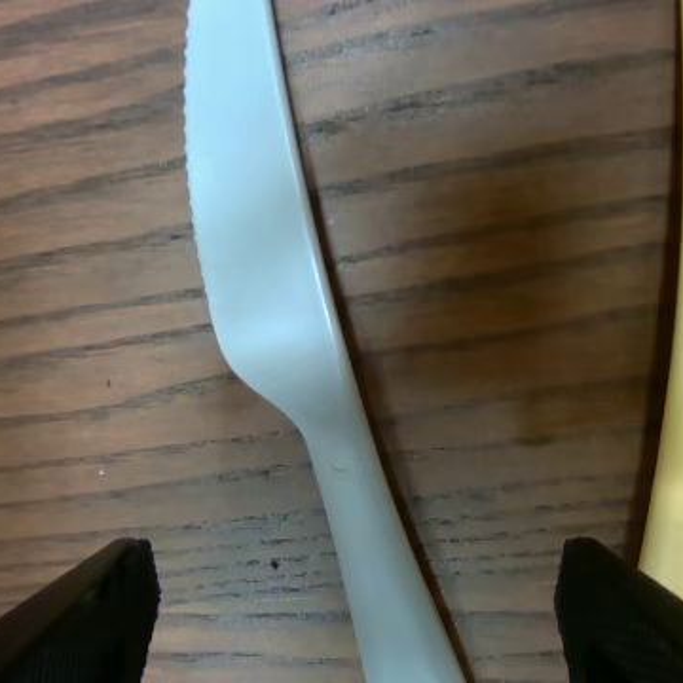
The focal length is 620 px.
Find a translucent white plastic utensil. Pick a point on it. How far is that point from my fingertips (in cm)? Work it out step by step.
Where the fingertips would meet: at (346, 565), depth ≈ 9.5 cm
Translucent white plastic utensil: at (258, 243), depth ≈ 10.7 cm
Forward = object depth − fingertip depth = 10.7 − 9.5 = 1.2 cm
Right of the fingertips ≈ -1.5 cm
Down from the fingertips ≈ -5.1 cm
Total distance = √(forward² + right² + down²) = √(1.2² + (-1.5)² + (-5.1)²) = 5.4 cm
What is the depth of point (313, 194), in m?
0.108
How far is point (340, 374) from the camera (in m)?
0.112
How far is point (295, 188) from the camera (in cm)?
10.4
